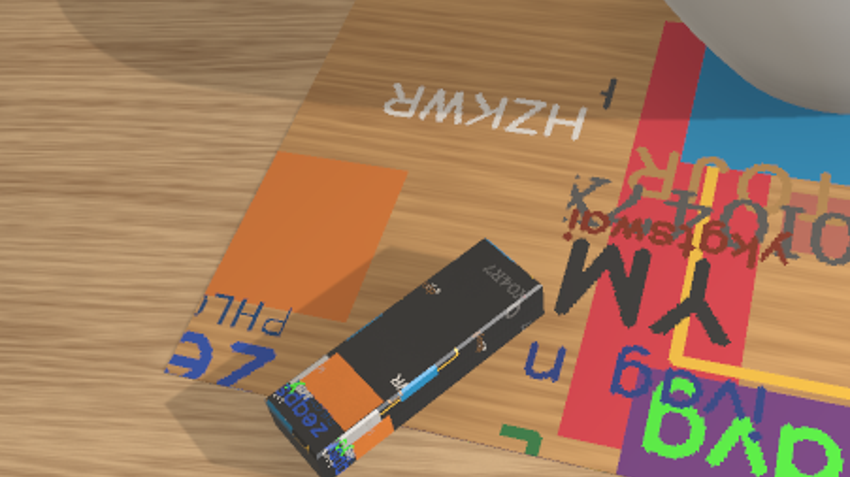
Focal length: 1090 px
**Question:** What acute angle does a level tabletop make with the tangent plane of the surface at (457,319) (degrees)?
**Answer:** 0

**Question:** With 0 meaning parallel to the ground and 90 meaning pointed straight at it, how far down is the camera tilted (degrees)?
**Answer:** 51

